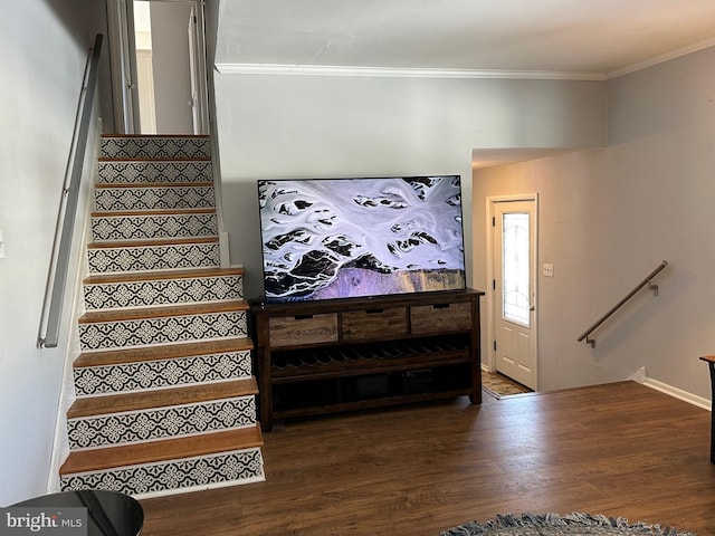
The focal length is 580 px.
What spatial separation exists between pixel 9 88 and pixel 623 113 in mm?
4098

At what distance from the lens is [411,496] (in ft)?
9.03

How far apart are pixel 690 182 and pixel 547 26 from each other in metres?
1.58

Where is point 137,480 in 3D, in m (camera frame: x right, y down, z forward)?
(-1.07, 1.04, 2.81)

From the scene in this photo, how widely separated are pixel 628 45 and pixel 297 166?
7.51 ft

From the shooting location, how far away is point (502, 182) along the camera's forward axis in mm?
6062

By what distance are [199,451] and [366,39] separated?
245cm

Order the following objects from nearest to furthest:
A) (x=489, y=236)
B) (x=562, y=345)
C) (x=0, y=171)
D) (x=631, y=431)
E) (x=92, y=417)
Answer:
1. (x=0, y=171)
2. (x=92, y=417)
3. (x=631, y=431)
4. (x=562, y=345)
5. (x=489, y=236)

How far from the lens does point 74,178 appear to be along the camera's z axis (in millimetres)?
3113

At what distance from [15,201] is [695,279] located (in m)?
4.01

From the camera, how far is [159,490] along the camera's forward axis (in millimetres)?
2834

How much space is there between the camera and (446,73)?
422 centimetres

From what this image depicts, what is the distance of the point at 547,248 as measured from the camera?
213 inches

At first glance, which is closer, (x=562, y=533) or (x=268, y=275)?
(x=562, y=533)

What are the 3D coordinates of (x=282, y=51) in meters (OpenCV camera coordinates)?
(-0.46, -1.33, 3.55)

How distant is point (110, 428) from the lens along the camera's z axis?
292cm

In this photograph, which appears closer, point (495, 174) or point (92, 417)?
point (92, 417)

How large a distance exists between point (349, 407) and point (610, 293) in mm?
2423

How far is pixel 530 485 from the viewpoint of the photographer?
2.83 m

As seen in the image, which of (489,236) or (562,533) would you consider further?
(489,236)

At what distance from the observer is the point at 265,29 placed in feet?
10.2

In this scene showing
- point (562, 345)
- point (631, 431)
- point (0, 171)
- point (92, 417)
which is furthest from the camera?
point (562, 345)

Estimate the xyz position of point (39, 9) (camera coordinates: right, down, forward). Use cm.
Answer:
(-165, -134, 299)
